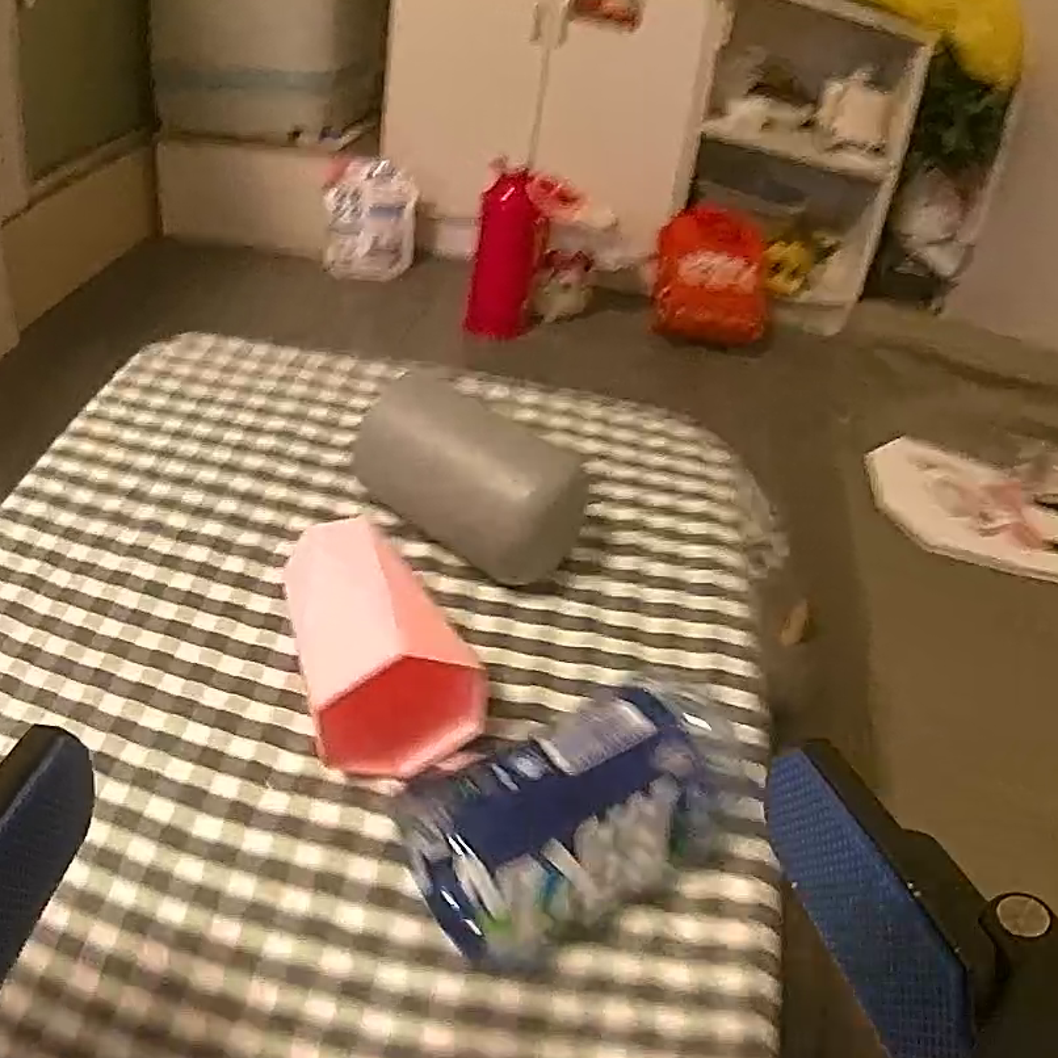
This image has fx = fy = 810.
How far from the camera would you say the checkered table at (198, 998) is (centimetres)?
22.8 centimetres
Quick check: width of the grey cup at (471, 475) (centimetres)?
6.8 centimetres
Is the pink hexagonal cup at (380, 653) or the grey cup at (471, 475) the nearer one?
the pink hexagonal cup
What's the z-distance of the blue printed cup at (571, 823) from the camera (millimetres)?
227 millimetres
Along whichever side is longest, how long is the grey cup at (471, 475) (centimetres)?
11.7 centimetres
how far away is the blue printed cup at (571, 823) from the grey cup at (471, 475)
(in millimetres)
176 millimetres
